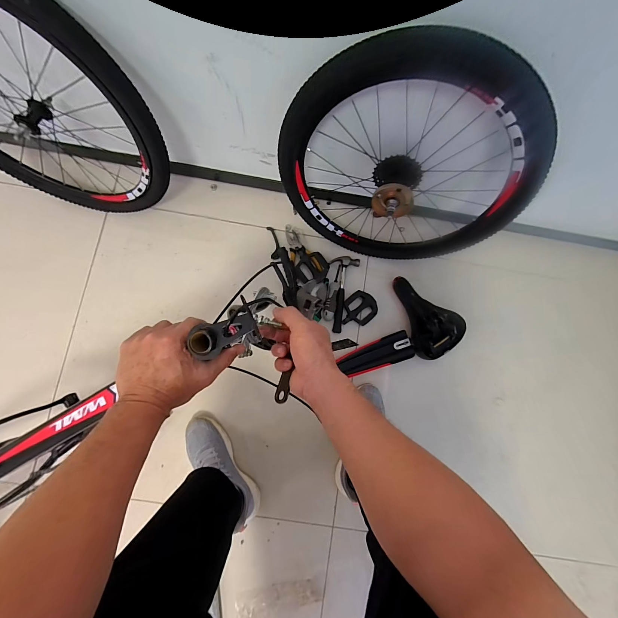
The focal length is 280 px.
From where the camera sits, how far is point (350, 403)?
12.46 inches

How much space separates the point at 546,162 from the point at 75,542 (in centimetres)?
73.7

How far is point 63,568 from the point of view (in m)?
0.191

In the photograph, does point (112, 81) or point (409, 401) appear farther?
point (409, 401)

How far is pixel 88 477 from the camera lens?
23.6cm

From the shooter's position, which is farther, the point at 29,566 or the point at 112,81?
the point at 112,81

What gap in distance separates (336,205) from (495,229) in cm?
42.2

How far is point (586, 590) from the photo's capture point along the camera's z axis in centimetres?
73.7

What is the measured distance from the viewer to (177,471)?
0.771 metres

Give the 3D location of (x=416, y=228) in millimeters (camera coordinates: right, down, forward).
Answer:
(279, -208, 732)

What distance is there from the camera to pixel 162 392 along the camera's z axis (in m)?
0.330

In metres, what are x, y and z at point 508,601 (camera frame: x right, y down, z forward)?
(0.139, 0.205, 0.197)

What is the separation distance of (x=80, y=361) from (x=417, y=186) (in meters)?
0.987

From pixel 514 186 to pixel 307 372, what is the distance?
1.675 feet

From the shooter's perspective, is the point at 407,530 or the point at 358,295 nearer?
the point at 407,530

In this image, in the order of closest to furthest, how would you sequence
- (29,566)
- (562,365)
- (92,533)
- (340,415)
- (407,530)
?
1. (29,566)
2. (92,533)
3. (407,530)
4. (340,415)
5. (562,365)

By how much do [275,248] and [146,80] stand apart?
44.9 cm

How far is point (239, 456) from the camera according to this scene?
77.7cm

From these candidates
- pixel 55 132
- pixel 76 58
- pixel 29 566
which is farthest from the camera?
pixel 55 132

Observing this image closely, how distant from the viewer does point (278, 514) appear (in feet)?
2.502

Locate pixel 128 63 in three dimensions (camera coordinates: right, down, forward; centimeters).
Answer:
(-34.5, -46.9, 53.7)

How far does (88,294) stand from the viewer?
803 millimetres

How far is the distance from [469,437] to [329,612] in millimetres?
595
